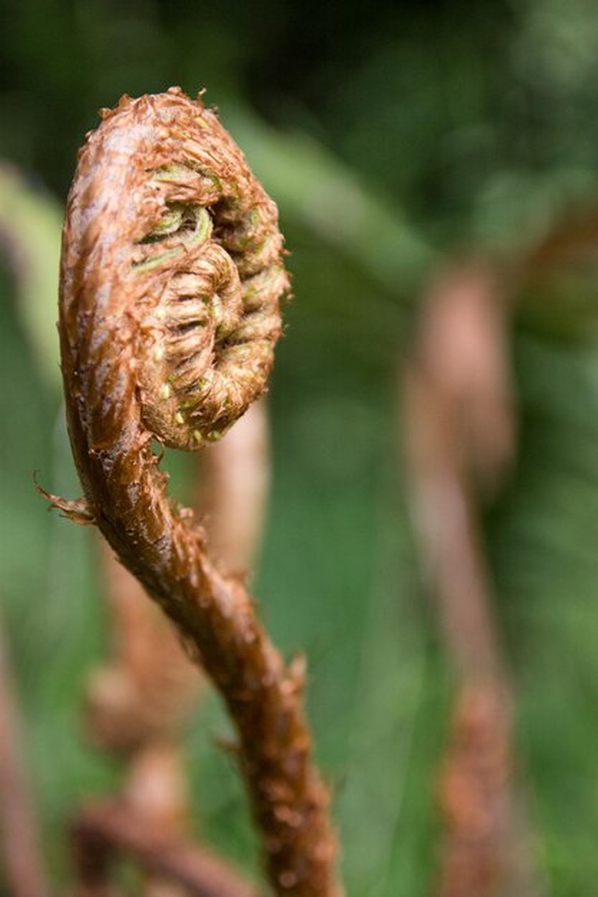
**I'm wondering whether the coiled spiral shape located at (184, 260) is less wide than 1.1 centimeters.
(1) No
(2) Yes**
1

**Okay, and how long is the coiled spiral shape located at (184, 260)?
(1) 6.8 centimeters
(2) 4.3 centimeters**
2

**Say the depth of the coiled spiral shape located at (184, 260).
(1) 22.3 centimeters
(2) 12.0 centimeters
(3) 3.5 centimeters
(4) 6.5 centimeters**
1

